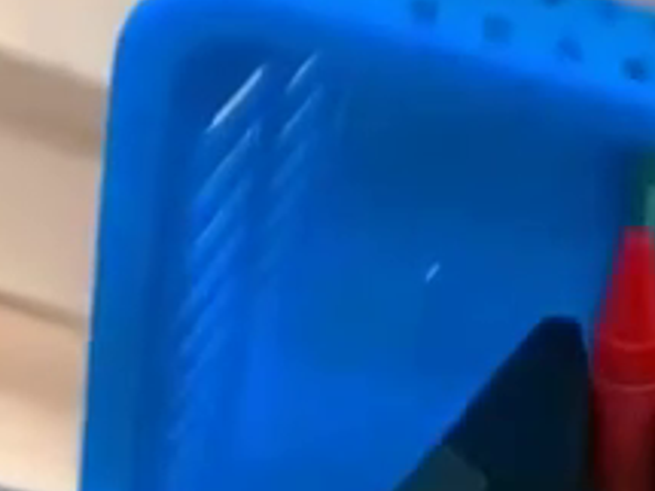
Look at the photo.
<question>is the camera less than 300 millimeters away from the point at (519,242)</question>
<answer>yep</answer>
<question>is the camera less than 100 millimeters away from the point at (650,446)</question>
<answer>yep</answer>
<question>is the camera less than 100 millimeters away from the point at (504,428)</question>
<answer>yep</answer>
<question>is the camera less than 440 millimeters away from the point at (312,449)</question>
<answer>yep</answer>
